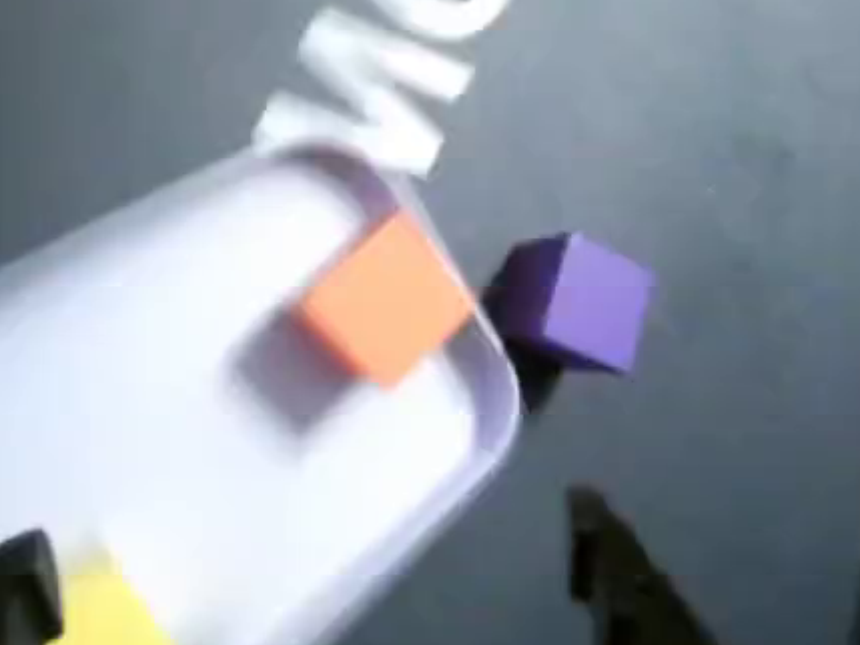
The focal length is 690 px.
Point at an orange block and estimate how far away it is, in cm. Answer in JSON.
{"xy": [381, 301], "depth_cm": 13.2}
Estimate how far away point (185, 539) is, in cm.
12.8
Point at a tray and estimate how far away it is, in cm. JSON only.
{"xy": [75, 365], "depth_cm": 12.3}
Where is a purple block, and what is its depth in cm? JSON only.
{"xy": [572, 301], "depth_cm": 15.1}
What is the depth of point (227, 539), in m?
0.132
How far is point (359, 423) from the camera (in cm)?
14.6
